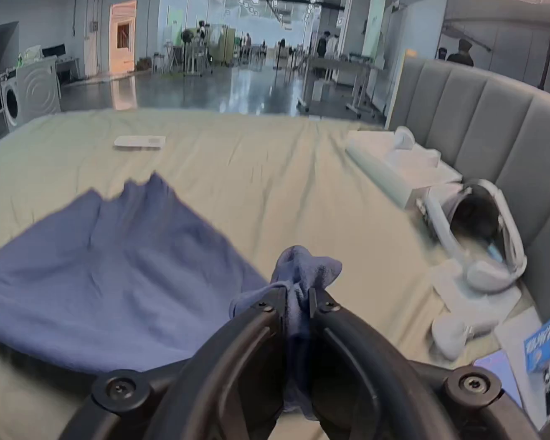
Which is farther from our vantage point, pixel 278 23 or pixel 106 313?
pixel 278 23

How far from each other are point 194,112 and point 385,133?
2.357ft

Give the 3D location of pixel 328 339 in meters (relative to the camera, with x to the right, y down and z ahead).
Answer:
(0.017, 0.041, 0.074)

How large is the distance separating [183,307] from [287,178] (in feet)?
1.152

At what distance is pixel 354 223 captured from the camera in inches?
16.54

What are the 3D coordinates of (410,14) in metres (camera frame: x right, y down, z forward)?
(1.772, -2.698, 1.973)

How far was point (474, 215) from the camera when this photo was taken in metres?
0.397

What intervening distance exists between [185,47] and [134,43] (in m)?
1.769

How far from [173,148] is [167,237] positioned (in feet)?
1.107

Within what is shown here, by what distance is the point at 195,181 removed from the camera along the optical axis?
48.1cm

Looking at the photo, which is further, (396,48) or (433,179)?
(396,48)

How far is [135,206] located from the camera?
39.7 centimetres

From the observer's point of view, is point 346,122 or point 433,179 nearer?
point 433,179

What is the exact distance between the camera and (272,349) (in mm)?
78

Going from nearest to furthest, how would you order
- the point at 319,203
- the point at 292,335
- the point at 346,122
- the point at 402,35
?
1. the point at 292,335
2. the point at 319,203
3. the point at 346,122
4. the point at 402,35

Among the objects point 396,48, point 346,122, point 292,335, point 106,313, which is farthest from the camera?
point 396,48

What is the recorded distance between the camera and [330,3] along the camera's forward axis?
14.846ft

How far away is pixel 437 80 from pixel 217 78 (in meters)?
4.886

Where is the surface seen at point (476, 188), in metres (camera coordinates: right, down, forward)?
(0.398, -0.051, 0.355)

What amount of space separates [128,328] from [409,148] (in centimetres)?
64.6

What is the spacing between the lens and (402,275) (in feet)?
1.091

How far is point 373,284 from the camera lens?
31.9cm

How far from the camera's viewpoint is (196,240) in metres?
0.359
